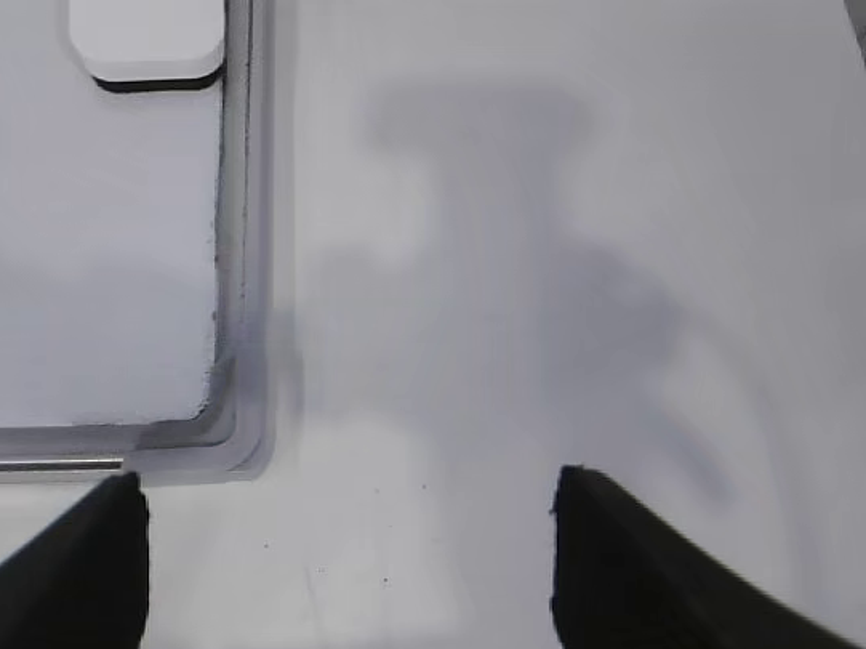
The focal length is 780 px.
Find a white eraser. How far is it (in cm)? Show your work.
Position in the image: (127, 40)
Endpoints: (72, 42), (223, 42)
Size in pixels = 223 − 72 = 151 px
True size ≈ 6.2 cm
Distance from the camera = focal length × true size ÷ size in pixels = 780 × 6.2 ÷ 151 = 32.0 cm
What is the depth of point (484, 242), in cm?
33.3
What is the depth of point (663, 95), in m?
0.37
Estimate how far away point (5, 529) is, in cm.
27.6
